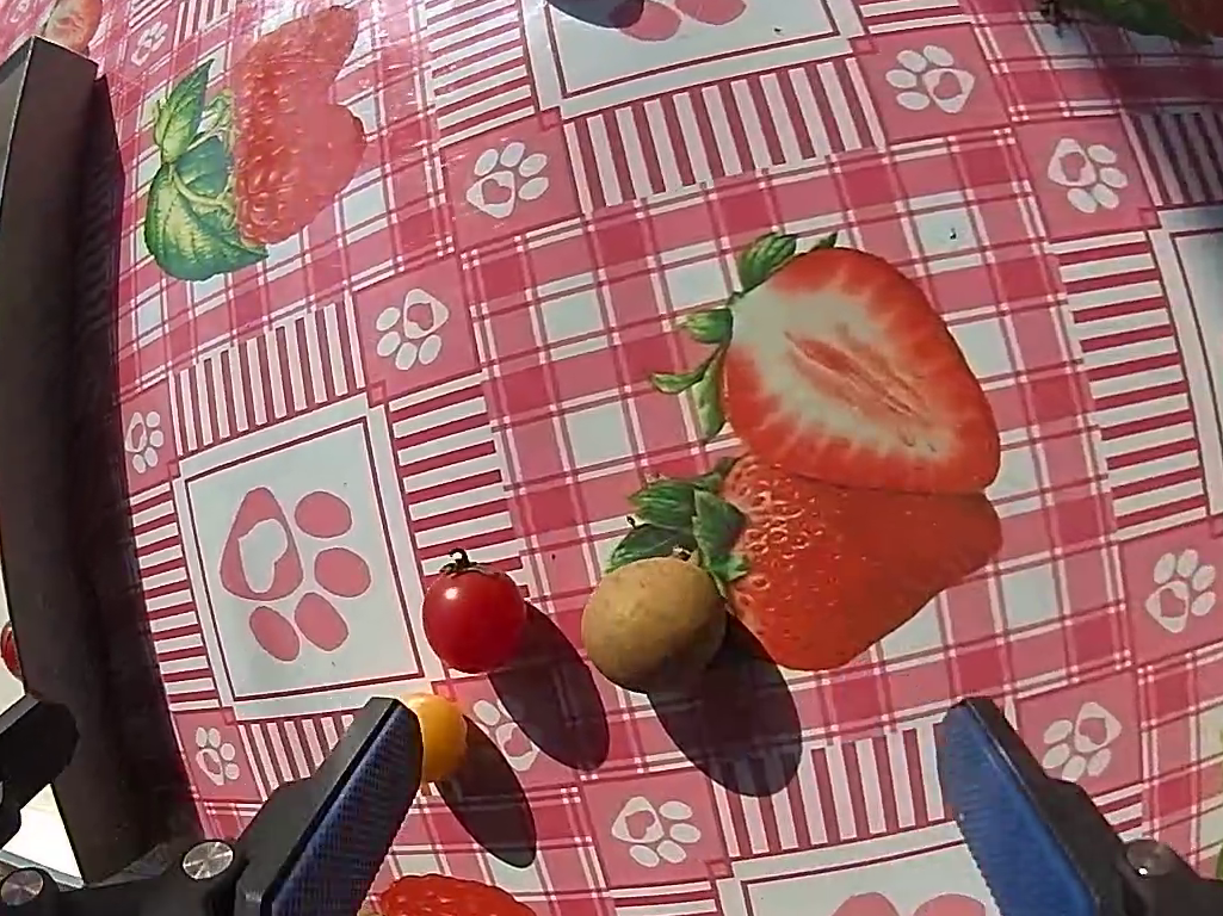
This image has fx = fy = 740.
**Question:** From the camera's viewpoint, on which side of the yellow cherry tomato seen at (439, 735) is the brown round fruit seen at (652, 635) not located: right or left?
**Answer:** left

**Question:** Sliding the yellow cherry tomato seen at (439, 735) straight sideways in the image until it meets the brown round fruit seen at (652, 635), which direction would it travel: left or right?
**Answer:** right

